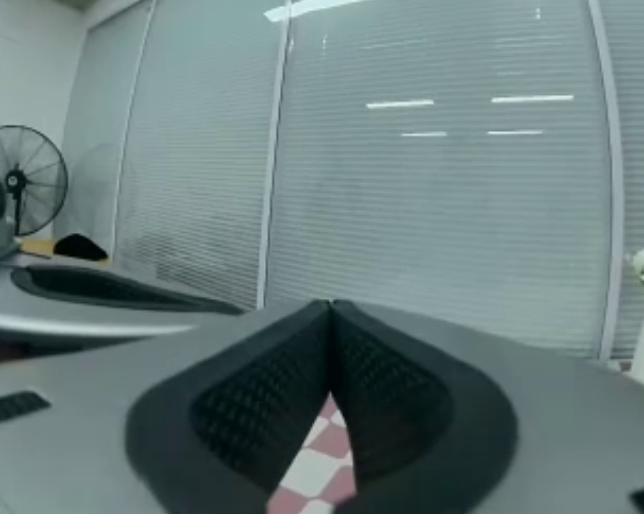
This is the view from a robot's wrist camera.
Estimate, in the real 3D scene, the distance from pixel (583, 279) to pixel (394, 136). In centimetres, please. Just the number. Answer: 67.5
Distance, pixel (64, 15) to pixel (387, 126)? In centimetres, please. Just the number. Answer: 291.3
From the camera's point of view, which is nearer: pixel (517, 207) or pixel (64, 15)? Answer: pixel (517, 207)
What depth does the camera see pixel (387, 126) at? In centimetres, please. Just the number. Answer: 91.2
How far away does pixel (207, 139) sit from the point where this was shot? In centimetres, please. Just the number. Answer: 126.1
